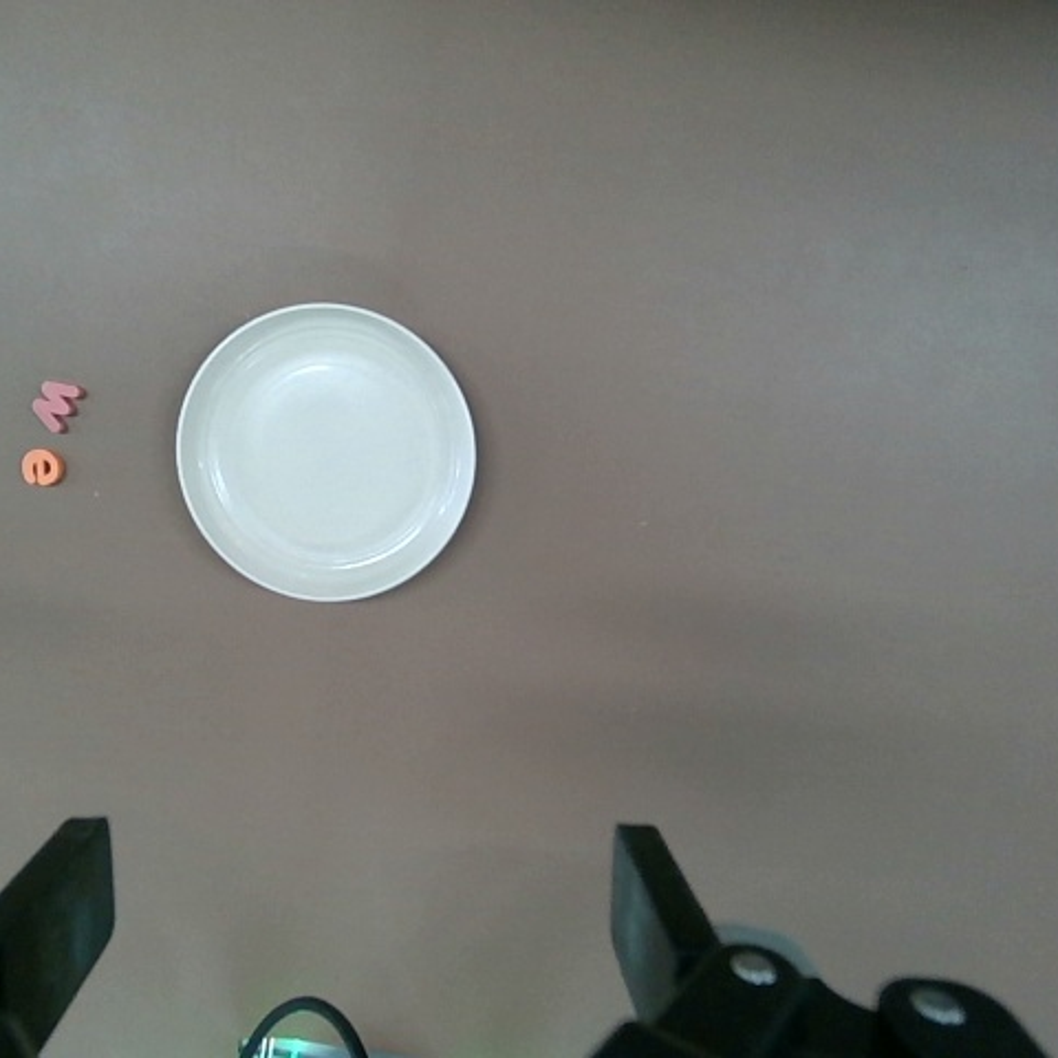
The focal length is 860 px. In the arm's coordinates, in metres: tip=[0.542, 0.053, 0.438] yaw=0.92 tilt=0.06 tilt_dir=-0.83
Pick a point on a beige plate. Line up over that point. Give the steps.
Beige plate: at (327, 450)
Where the gripper would land: (411, 506)
Offset right in the image ≈ -0.057 m
Offset up in the image ≈ 0.040 m
Image right, in the arm's axes = (cos(yaw), sin(yaw)) = (cos(0.92), sin(0.92)) = (0.606, 0.796)
Image up, in the arm's axes = (-sin(yaw), cos(yaw)) = (-0.796, 0.606)
Move = offset right * image right + offset up * image up = -0.057 * (0.606, 0.796) + 0.040 * (-0.796, 0.606) = (-0.066, -0.021) m
New position = tip + move = (0.542, 0.053) + (-0.066, -0.021) = (0.476, 0.032) m
Length of the move = sqrt((-0.066)^2 + (-0.021)^2) = 0.069 m
Lined up to begin with (within 0.02 m)? 0.069 >= 0.02, so no
